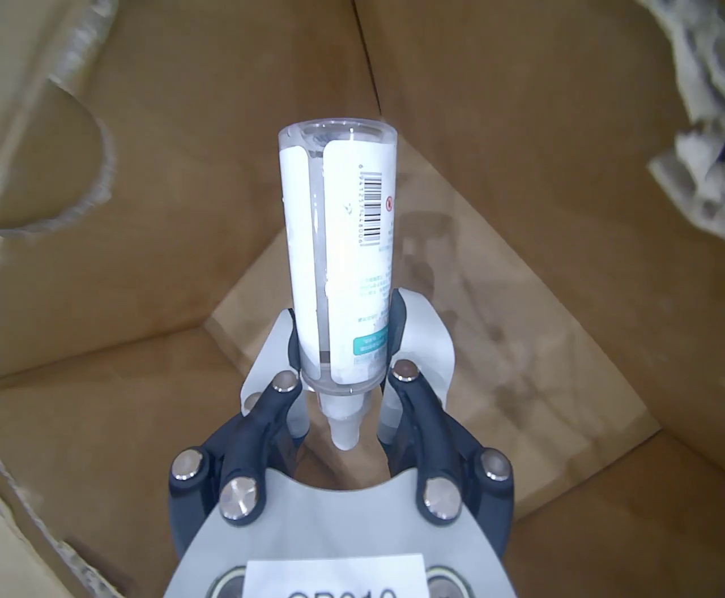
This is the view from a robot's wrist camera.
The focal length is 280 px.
Query: The cylinder @ column 336, row 165 less wide than 0.6 inches?
Result: no
Query: What's the depth to the cylinder @ column 336, row 165 in inches? Reply in plain English.
Result: Maybe 3.0 inches.
